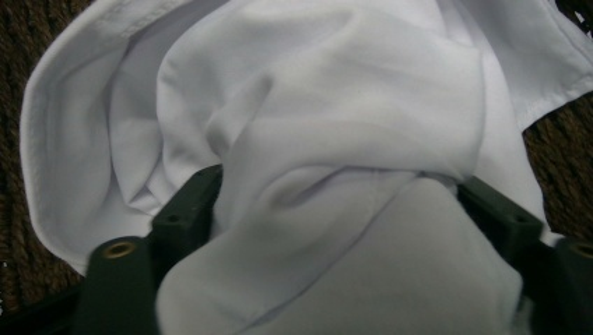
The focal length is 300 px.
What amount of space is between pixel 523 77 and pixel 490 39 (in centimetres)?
2.1

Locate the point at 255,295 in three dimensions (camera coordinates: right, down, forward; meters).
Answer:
(-0.008, 0.026, 0.061)

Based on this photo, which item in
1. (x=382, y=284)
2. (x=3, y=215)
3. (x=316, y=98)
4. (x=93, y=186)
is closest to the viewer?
(x=382, y=284)

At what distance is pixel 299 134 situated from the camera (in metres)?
0.071

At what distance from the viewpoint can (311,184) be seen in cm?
6.9

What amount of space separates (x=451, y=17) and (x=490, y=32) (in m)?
0.017

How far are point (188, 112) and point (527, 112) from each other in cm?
13.0

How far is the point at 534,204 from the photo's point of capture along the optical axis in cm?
10.5

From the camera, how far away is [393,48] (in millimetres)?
84

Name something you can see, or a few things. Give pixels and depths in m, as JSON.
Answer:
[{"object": "white cloth", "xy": [315, 105], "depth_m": 0.078}]

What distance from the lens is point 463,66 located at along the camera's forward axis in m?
0.088

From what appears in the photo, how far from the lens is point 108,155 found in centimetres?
11.2

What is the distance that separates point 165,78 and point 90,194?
0.162 feet

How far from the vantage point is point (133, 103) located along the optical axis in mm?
112

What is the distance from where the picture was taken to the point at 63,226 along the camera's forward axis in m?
0.104

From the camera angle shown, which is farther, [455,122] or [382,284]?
[455,122]

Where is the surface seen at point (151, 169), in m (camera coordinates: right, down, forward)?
(-0.055, 0.001, 0.116)

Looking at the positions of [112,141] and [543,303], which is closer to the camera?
[543,303]
